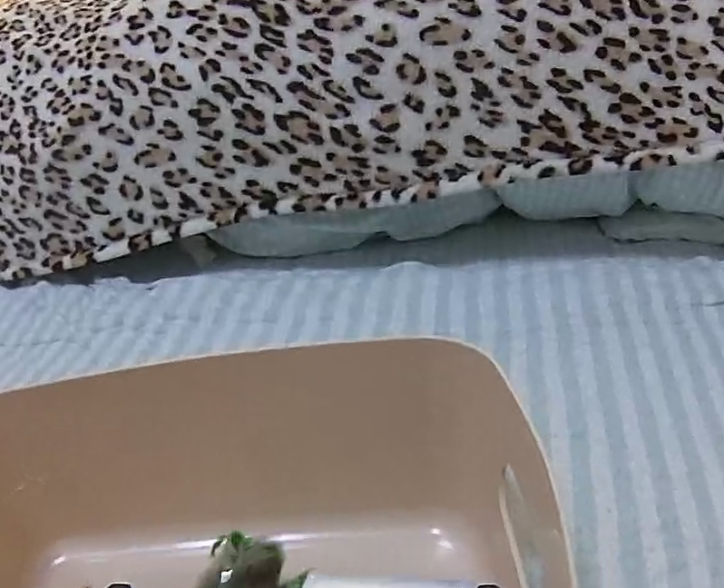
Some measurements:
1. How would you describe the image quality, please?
Slightly soft and grainy.
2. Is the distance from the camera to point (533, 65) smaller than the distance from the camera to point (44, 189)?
yes
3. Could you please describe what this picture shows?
A beige plastic container with a partly visible green and brownish item inside sits on pale blue and white striped fabric, with a leopard-print cloth behind it.
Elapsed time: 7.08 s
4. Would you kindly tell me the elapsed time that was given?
The elapsed time is 7.08 s.
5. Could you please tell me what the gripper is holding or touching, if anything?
It's unclear from this view.
